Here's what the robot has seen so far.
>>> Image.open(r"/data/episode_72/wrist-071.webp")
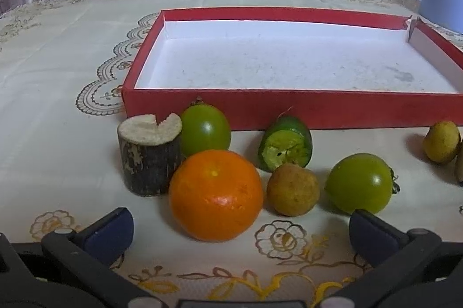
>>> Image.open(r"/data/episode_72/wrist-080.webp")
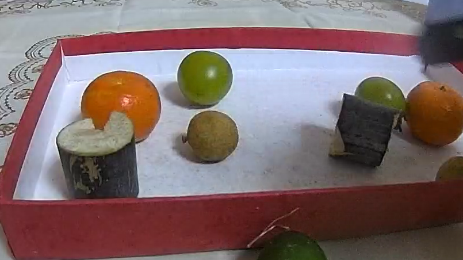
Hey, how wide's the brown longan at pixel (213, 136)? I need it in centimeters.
2.6

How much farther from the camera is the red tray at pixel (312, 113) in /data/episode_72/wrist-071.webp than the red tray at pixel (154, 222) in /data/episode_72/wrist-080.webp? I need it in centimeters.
5.5

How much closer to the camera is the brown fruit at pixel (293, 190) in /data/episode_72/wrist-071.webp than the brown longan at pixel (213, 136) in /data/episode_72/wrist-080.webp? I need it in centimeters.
5.5

